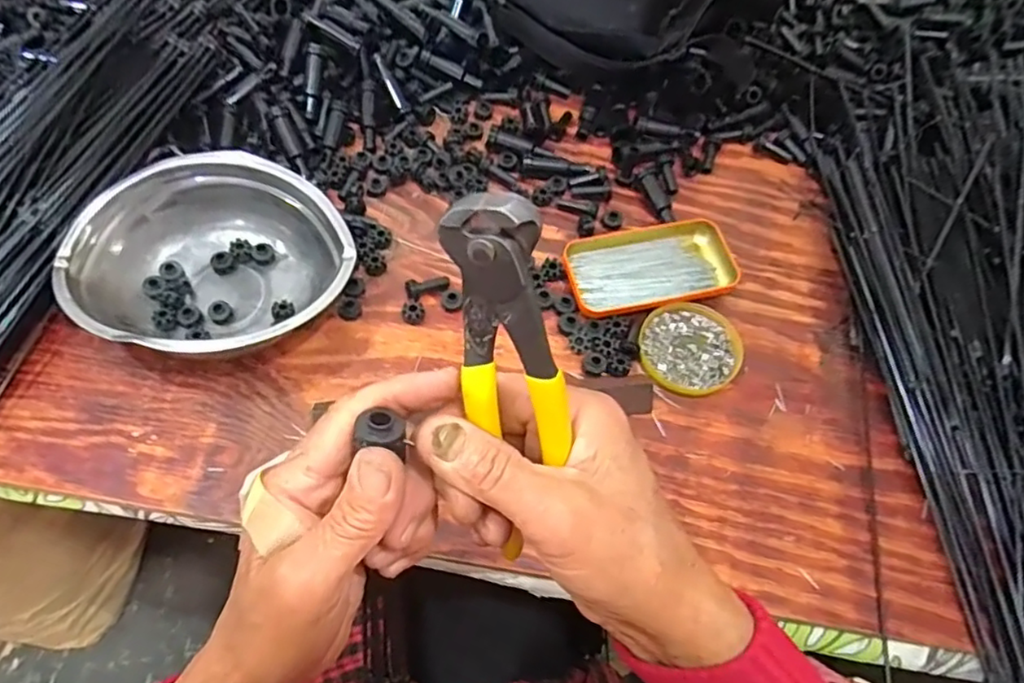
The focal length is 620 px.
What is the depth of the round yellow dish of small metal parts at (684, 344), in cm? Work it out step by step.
Opposite edges: (638, 349), (743, 349)
Actual span ≈ 8.8 cm
Span in pixels = 743 - 638 = 105 px
Depth = focal length × actual span / span in pixels = 620 × 8.8 / 105 = 52.0 cm
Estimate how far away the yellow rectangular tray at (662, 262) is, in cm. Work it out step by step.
Opposite edges: (568, 281), (730, 252)
Actual span ≈ 14.6 cm
Span in pixels = √((730 - 568)² + (281 - 252)²) = 165 px
Depth = focal length × actual span / span in pixels = 620 × 14.6 / 165 = 54.9 cm
